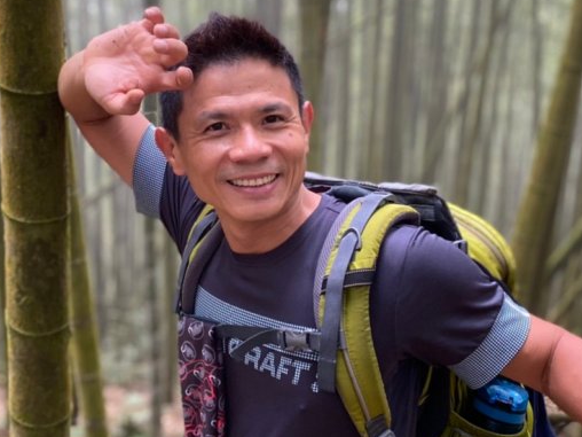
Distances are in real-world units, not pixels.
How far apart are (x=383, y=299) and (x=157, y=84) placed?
1.33 feet

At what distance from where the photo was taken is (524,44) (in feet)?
34.3

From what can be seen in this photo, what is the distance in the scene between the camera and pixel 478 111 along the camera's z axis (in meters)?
4.56

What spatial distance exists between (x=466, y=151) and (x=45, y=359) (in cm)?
407

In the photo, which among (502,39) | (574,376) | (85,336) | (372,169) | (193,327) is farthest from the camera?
(502,39)

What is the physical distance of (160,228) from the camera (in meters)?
5.84

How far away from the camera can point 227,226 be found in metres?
1.15

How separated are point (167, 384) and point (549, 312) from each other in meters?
2.57

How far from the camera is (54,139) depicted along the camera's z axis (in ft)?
3.53

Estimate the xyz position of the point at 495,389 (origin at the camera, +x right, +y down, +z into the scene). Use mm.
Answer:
(267, 224, 1080)

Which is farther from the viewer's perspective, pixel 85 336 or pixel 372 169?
pixel 372 169

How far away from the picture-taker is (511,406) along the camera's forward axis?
108cm

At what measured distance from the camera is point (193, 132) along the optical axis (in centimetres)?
110

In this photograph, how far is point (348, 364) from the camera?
103 cm

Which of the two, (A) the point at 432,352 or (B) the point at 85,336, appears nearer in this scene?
(A) the point at 432,352

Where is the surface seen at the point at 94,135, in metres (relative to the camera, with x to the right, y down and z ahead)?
(-0.33, -0.14, 1.29)

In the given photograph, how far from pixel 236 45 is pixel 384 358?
18.3 inches

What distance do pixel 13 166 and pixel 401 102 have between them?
5.02 meters

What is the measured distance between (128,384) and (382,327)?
596 cm

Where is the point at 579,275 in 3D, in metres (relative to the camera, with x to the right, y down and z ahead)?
(1.51, 0.30, 4.34)

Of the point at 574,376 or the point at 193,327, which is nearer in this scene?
the point at 574,376

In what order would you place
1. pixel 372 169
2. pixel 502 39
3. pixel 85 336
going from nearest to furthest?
pixel 85 336, pixel 372 169, pixel 502 39

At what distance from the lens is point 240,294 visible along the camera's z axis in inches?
45.1
